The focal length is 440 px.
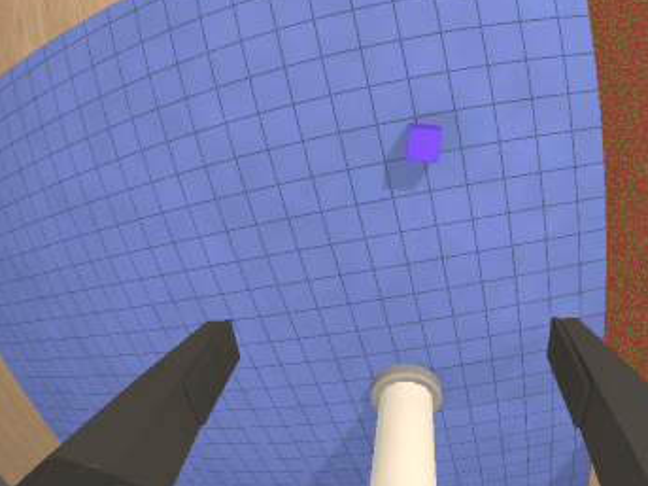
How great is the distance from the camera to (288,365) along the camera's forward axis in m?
0.553

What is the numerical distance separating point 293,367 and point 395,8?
431 millimetres

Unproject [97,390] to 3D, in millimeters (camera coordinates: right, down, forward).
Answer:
(-402, 246, 671)

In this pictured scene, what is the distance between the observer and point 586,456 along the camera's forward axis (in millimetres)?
545

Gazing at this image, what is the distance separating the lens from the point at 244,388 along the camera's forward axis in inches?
23.12

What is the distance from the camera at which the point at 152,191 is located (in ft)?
1.598

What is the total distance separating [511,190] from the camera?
1.332 ft

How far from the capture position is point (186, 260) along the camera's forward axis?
0.515m

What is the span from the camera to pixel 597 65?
97.0cm

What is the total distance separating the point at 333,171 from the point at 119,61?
0.898 feet

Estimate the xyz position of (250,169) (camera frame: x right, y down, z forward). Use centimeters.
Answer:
(-7.8, -7.5, 45.2)

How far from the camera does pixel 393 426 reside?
1.436 ft
